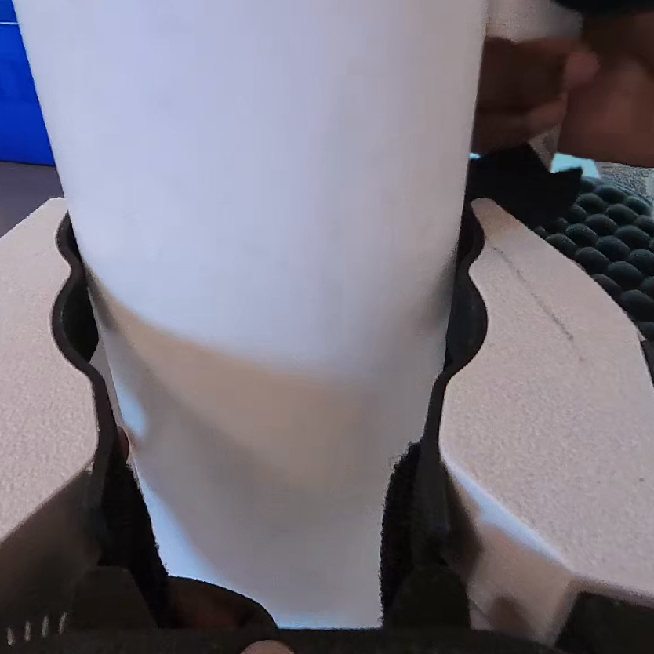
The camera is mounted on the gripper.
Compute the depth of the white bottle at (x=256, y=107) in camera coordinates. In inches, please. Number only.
2.8
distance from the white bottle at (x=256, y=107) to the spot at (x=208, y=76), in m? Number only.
0.006
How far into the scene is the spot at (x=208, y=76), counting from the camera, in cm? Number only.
6.7
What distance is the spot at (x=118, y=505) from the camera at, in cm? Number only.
7.5
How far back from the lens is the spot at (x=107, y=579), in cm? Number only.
6.1
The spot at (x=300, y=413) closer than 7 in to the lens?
Yes.
